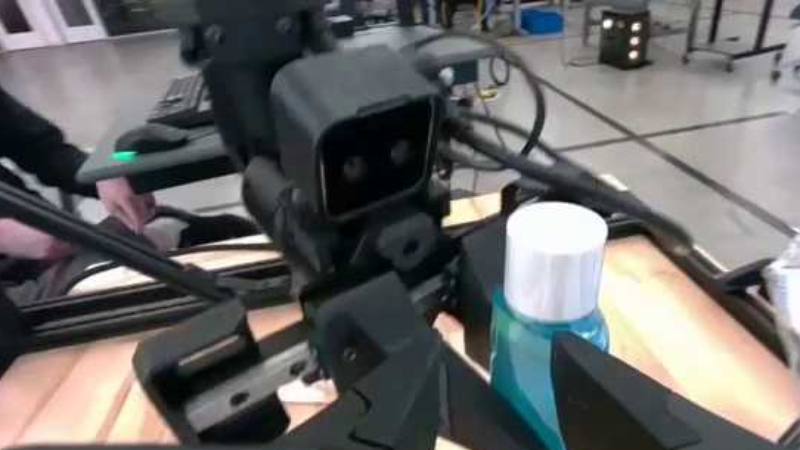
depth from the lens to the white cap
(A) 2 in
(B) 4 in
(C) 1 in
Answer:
(B) 4 in
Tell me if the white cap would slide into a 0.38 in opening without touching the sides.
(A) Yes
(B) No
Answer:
(B) No
